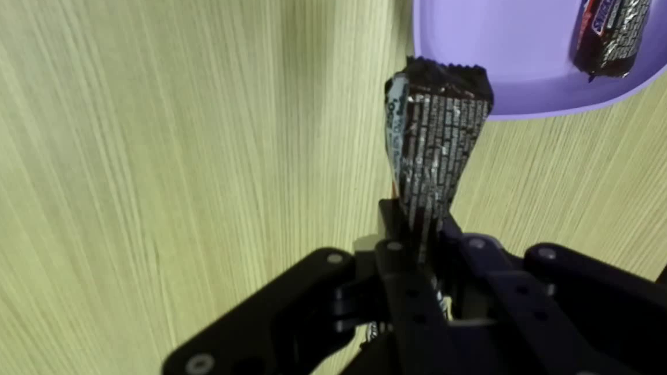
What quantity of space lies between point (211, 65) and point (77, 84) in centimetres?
8.5

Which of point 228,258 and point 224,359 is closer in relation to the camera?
point 224,359

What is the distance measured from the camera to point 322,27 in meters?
0.265

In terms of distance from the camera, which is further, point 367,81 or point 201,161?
point 201,161

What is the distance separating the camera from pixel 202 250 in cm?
36.3

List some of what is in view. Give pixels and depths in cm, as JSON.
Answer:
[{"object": "dark brown wrapped candy bar", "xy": [440, 134], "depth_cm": 12.9}, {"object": "purple plate", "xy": [494, 25], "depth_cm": 27.5}]

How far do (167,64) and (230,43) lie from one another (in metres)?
0.043

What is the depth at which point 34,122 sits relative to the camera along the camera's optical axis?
0.919ft

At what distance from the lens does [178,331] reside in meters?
0.424

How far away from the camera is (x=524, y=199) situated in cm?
36.9

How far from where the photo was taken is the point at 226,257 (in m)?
0.371

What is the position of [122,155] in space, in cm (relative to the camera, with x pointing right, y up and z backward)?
(-15.0, 2.3, -30.1)

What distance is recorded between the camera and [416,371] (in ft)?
0.238

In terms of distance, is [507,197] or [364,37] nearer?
[364,37]

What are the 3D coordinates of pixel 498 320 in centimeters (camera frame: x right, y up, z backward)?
(3.7, -3.0, -9.6)

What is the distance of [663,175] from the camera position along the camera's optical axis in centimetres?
36.8

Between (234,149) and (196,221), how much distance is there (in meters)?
0.076

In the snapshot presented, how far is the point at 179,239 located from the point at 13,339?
0.681 ft
